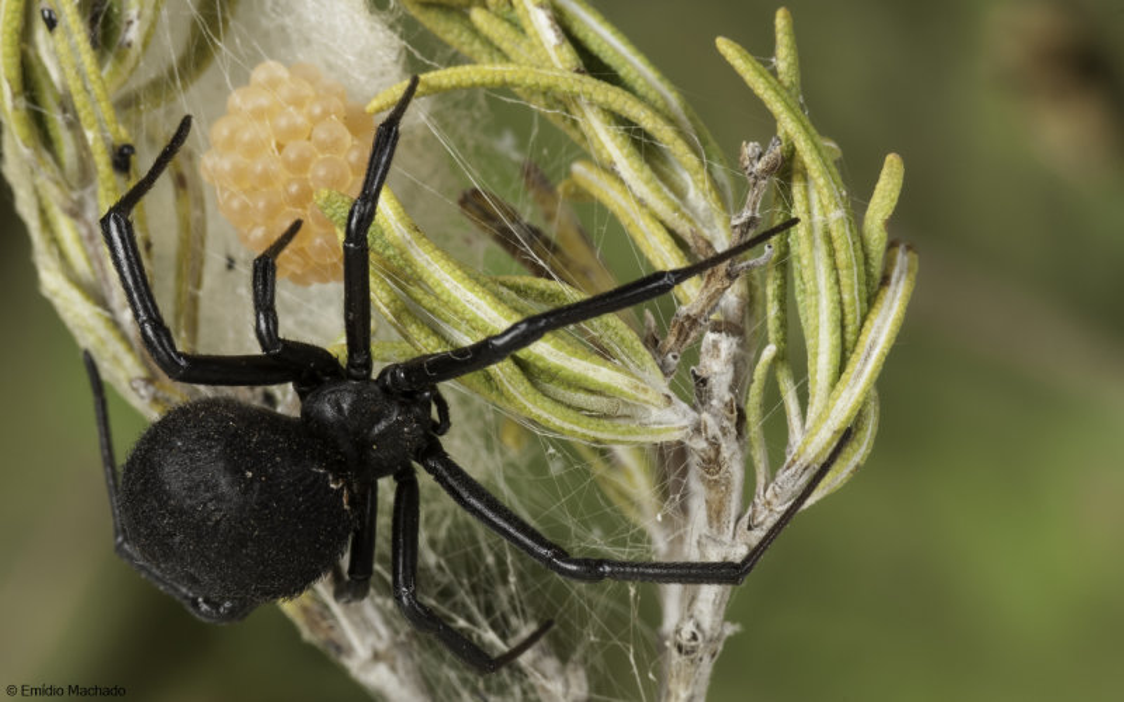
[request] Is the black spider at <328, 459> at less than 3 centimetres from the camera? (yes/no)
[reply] No.
